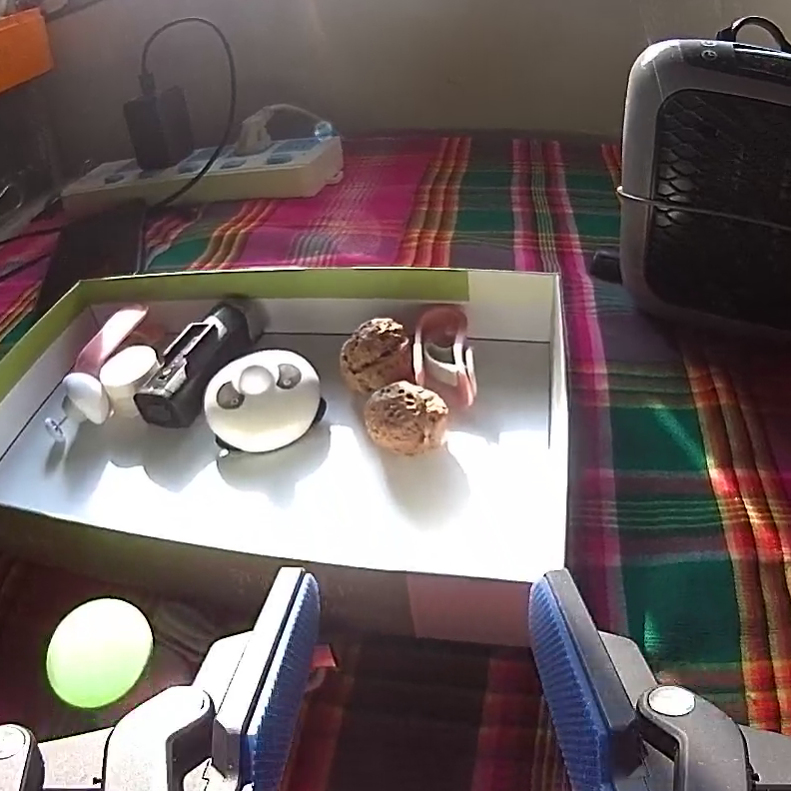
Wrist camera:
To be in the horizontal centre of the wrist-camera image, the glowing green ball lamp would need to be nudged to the right.
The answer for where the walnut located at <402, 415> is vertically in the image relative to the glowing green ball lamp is up.
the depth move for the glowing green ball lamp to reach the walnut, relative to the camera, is farther
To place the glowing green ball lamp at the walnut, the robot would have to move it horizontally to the right in the image.
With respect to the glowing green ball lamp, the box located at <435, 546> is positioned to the right in the frame.
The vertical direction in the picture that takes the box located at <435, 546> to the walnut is up.
